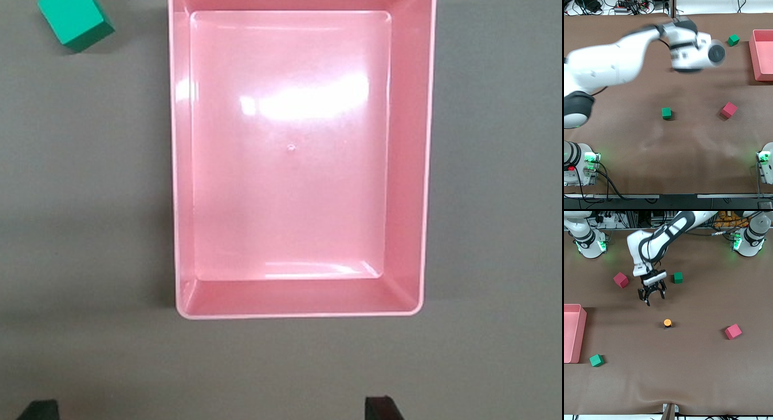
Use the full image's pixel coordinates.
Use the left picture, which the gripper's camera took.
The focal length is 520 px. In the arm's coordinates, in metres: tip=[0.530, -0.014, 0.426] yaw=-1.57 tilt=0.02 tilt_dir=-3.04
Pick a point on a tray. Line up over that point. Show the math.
Tray: pixel (426, 149)
Going straight down, the gripper lands at: (233, 217)
Error right in the picture: about 0.182 m
Error up in the picture: about 0.076 m
Picture right, in the arm's axes = (cos(yaw), sin(yaw)) = (cos(-1.57), sin(-1.57)) = (0.001, -1.000)
Picture up, in the arm's axes = (-sin(yaw), cos(yaw)) = (1.000, 0.001)
Move = error right * picture right + error up * picture up = 0.182 * (0.001, -1.000) + 0.076 * (1.000, 0.001) = (0.076, -0.182) m
Goal = tip + move = (0.530, -0.014) + (0.076, -0.182) = (0.606, -0.196) m
Length of the move = sqrt(0.076^2 + (-0.182)^2) = 0.197 m
Lined up before the move (within 0.02 m)? 0.197 >= 0.02, so no
